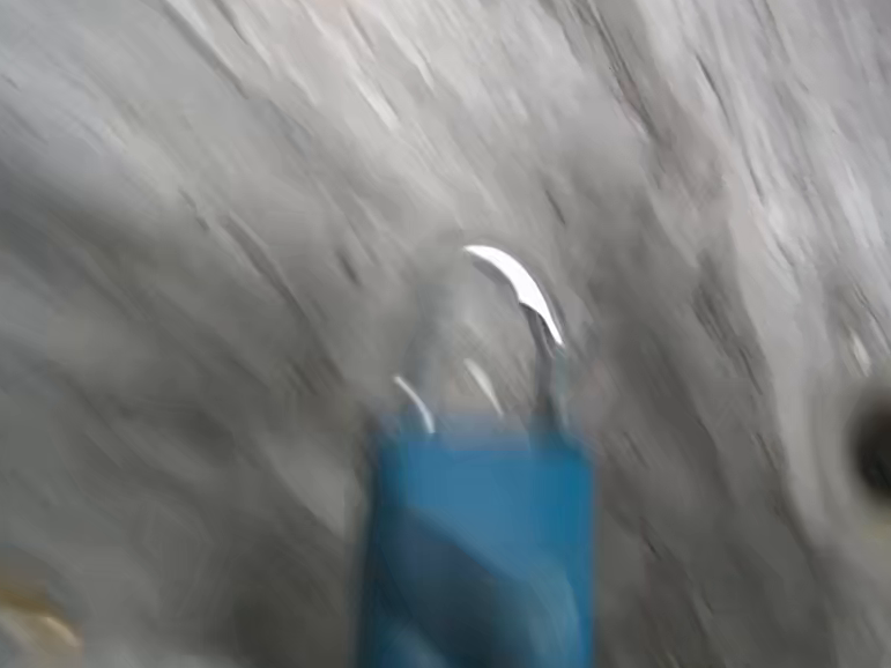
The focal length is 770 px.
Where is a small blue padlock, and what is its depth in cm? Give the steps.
Pixel: (480, 501)
Edge pixels: (372, 486), (592, 486)
Apparent size = 592 - 372 = 220 px
Physical size ≈ 3.2 cm
Depth = focal length · physical size / apparent size = 770 · 3.2 / 220 = 11.2 cm
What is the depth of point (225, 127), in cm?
15.5
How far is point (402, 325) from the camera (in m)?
0.19
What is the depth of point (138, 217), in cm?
14.0
